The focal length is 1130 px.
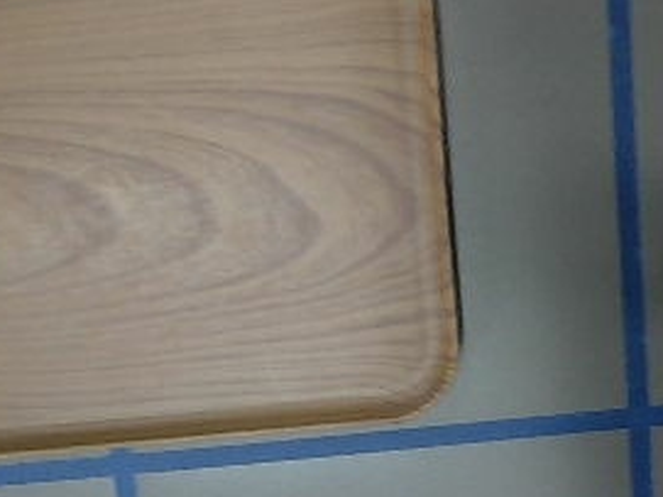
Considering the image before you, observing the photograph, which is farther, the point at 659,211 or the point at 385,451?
the point at 385,451

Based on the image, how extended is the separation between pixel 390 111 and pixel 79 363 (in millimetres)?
187

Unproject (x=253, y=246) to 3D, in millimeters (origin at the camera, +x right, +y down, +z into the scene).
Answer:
(-35, -1, 517)

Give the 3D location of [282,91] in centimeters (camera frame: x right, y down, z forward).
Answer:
(-2.2, -6.9, 49.9)

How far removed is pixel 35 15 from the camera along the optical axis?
1.631 feet

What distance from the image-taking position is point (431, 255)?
20.19 inches

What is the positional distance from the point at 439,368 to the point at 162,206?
14.6cm

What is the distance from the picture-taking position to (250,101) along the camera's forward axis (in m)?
0.501

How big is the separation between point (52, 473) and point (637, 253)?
293 mm

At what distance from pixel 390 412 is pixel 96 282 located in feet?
0.485

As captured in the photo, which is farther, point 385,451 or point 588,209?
point 385,451

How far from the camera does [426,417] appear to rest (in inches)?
21.04

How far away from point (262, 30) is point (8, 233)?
0.149 m

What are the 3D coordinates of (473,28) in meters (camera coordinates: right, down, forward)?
(0.062, -0.096, 0.489)

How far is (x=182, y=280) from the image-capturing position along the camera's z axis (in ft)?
1.717

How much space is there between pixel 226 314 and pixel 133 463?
0.287 feet

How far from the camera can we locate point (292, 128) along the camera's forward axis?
503 mm

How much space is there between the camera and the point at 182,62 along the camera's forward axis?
498 mm

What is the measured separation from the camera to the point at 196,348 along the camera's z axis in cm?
53.1

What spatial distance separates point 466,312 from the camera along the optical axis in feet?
1.711
